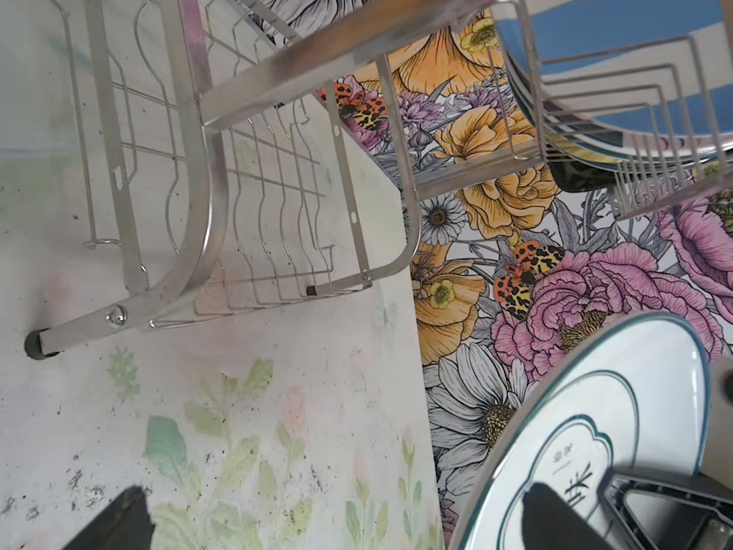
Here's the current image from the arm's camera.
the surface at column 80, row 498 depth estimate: 24 centimetres
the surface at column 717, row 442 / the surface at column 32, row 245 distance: 42 centimetres
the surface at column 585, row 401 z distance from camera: 21 centimetres
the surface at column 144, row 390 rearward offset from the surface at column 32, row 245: 5 centimetres
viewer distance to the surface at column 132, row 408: 28 centimetres
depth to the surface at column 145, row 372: 29 centimetres
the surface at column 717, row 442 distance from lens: 27 centimetres
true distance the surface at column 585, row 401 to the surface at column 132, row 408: 27 centimetres
